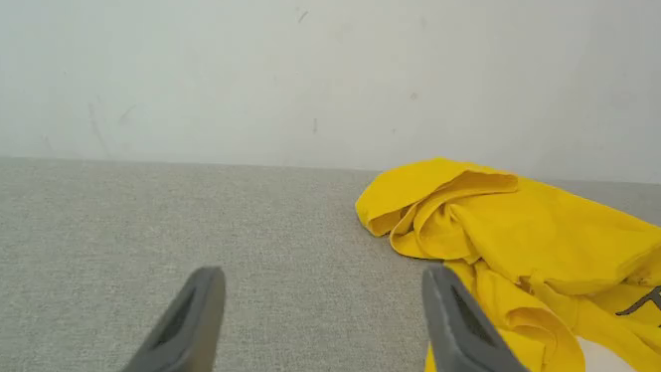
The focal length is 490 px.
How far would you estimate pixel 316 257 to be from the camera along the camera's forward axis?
32.2 cm

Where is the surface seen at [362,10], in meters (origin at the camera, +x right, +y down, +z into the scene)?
(0.035, -0.199, 0.571)

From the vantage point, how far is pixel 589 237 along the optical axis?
0.994 ft

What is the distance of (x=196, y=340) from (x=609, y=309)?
0.276 meters

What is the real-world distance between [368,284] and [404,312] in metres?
0.031

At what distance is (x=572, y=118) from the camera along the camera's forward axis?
27.18 inches

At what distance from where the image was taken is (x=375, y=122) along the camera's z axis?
641mm

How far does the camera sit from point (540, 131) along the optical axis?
0.691 meters

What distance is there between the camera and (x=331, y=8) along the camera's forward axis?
0.564 meters

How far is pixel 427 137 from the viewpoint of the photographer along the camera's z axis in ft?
2.183

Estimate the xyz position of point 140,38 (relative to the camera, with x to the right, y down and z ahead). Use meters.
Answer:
(-0.208, -0.160, 0.546)

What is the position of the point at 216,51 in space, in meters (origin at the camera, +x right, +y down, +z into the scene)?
(-0.130, -0.151, 0.566)

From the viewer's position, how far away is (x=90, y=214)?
1.131 feet

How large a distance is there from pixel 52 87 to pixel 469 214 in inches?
19.01

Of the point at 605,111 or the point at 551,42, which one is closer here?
the point at 551,42

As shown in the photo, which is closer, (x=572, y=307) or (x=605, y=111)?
(x=572, y=307)

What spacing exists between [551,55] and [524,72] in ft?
0.130

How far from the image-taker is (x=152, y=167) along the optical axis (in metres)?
0.451

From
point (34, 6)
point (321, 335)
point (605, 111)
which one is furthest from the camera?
point (605, 111)

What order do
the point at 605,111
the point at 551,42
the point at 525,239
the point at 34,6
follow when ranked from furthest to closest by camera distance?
the point at 605,111
the point at 551,42
the point at 34,6
the point at 525,239

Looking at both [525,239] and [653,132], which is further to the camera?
[653,132]

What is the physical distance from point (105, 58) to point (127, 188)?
0.225 meters

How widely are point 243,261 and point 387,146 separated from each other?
38.9cm
